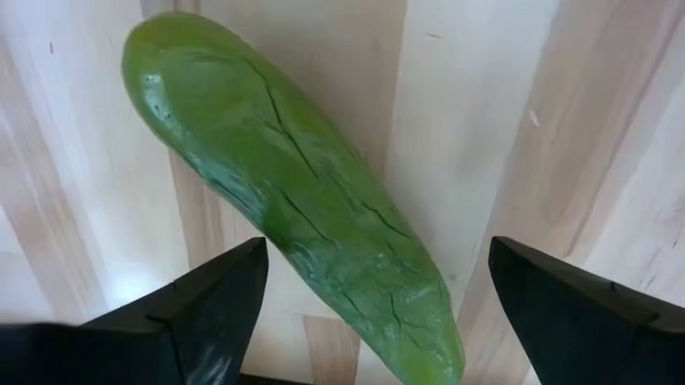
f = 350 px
How far back from the lens is the point at (373,214)?
A: 3 in
B: 2 in
C: 7 in
D: 4 in
D
depth of the point at (10,110)
A: 10 in
B: 5 in
B
Work out how far the point at (378,90) is from the camera's viewpoint.
A: 15 in
B: 8 in
C: 5 in
C
Could you work out the distance between the point at (554,243) and the point at (10,110)?
A: 9 in
B: 5 in
A
How far does the point at (603,292) sit from the point at (341,76)?
A: 2 in
B: 7 in
C: 4 in
C
